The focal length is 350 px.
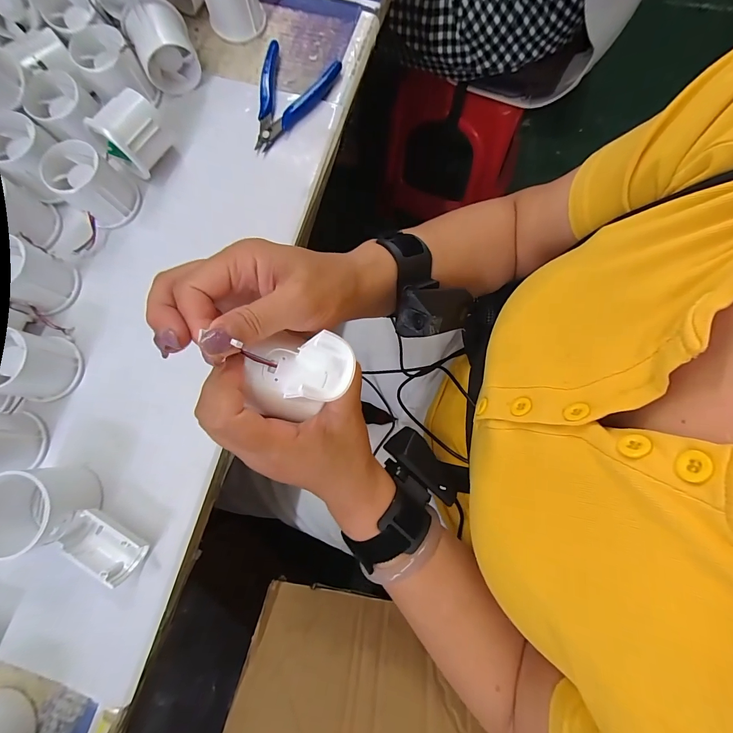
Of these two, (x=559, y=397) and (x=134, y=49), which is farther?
(x=134, y=49)

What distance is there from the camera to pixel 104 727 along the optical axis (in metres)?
0.268

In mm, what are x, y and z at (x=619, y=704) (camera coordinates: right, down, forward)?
(105, 140, 145)

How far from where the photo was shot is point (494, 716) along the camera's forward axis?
0.785ft

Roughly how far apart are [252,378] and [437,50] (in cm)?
69.8

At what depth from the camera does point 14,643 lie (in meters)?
0.275

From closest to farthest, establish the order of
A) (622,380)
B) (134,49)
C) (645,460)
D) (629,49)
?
1. (645,460)
2. (622,380)
3. (134,49)
4. (629,49)

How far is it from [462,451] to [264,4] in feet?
1.714

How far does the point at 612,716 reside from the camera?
147 millimetres

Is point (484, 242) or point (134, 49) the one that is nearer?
point (484, 242)

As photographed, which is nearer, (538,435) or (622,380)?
(622,380)

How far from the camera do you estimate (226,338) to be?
0.181m

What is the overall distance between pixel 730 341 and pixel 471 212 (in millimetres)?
224

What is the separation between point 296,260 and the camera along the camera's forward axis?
20.0 cm

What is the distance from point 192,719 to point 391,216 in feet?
3.911

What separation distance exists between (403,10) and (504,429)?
0.725m

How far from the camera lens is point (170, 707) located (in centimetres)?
63.2

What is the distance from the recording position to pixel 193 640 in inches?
27.17

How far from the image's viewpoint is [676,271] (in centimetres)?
16.6

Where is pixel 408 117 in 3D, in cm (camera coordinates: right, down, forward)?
(9.5, -56.0, 79.4)

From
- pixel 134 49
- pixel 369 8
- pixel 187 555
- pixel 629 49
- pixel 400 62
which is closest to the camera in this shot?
pixel 187 555

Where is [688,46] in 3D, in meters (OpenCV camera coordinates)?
(1.127, -1.118, 1.232)

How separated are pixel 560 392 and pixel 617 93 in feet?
5.448
